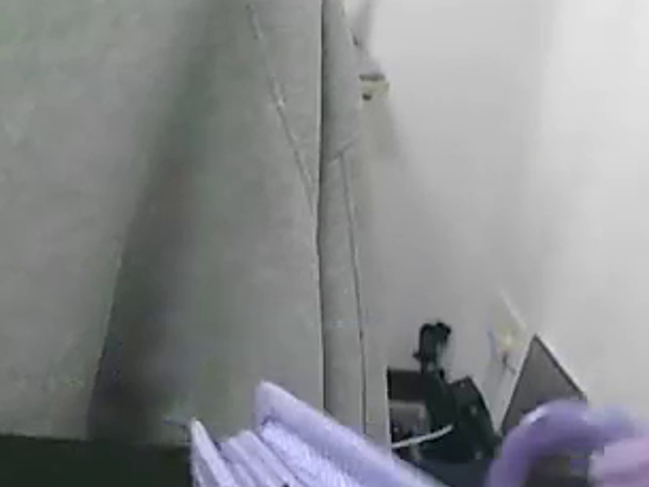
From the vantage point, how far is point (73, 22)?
0.56m

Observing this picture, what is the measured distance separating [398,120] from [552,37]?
34.2 cm

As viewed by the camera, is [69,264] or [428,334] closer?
[69,264]

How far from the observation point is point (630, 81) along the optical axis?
1.50 m

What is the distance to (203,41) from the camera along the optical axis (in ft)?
1.99

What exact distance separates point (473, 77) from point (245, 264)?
1294 mm

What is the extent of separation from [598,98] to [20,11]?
122.4cm

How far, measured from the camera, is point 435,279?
2014 millimetres

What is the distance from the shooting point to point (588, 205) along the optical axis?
1572mm

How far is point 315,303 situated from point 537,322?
111.3 cm

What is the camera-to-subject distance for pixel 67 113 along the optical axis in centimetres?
56.8

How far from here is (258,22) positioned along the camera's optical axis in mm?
624

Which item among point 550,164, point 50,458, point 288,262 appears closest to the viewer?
point 50,458

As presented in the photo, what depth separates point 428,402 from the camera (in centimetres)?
187.5

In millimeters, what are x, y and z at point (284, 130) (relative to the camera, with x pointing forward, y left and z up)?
(640, 27, 75)

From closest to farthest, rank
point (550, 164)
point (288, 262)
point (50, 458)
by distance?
point (50, 458) → point (288, 262) → point (550, 164)

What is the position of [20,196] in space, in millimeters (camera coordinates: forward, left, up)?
(571, 178, 27)

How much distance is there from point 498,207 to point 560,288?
0.34m

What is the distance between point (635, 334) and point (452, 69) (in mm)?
719

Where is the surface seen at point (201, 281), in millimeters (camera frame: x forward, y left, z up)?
(681, 87, -27)

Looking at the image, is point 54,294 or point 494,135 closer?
point 54,294

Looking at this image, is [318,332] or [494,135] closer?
[318,332]

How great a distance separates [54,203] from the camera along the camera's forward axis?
57.9 centimetres
